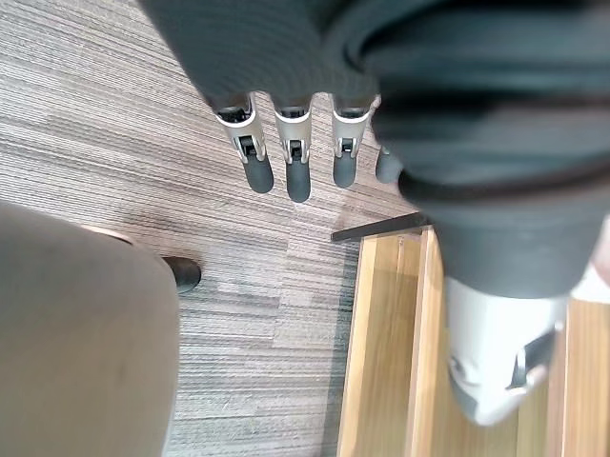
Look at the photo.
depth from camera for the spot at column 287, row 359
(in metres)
about 0.579 meters
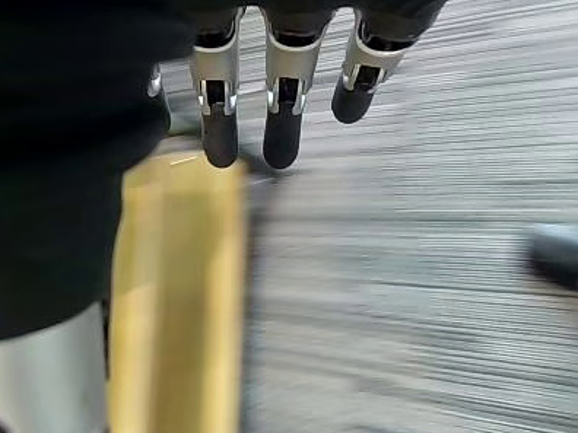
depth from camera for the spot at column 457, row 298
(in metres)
about 0.556 meters
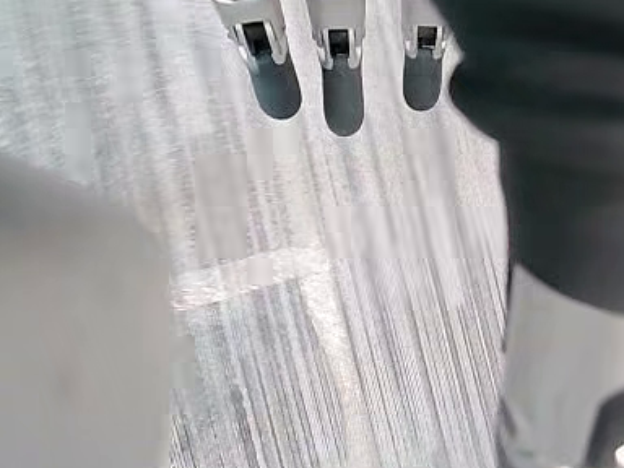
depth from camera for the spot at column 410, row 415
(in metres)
about 0.627 meters
